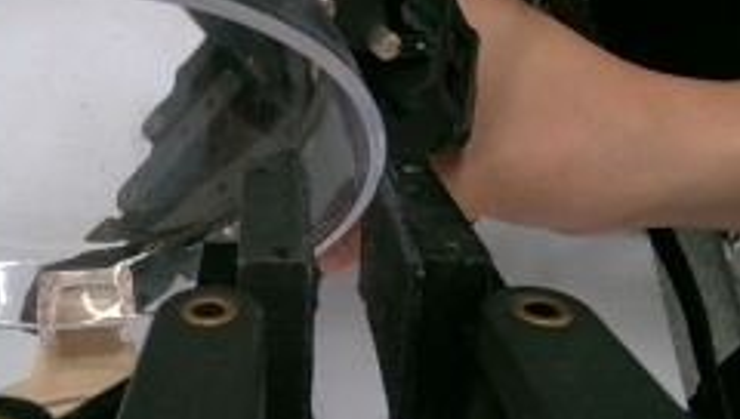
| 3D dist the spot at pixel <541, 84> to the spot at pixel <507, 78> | 1.0 cm |
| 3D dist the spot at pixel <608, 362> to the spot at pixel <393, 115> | 9.0 cm |
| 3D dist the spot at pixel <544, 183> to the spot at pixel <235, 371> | 14.1 cm |
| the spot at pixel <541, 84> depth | 18.8 cm |
